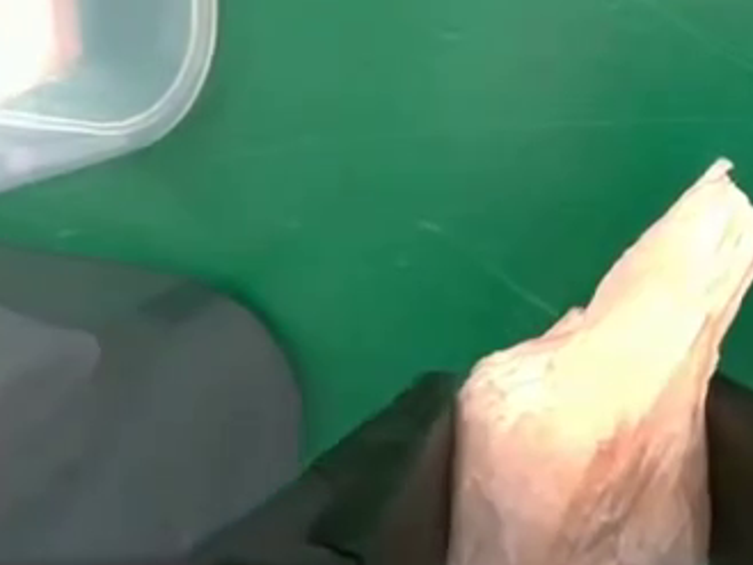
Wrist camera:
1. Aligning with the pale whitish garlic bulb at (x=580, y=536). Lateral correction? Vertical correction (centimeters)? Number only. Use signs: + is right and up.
[+0.1, -0.2]
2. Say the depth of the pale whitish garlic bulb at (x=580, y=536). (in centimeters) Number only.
8.7
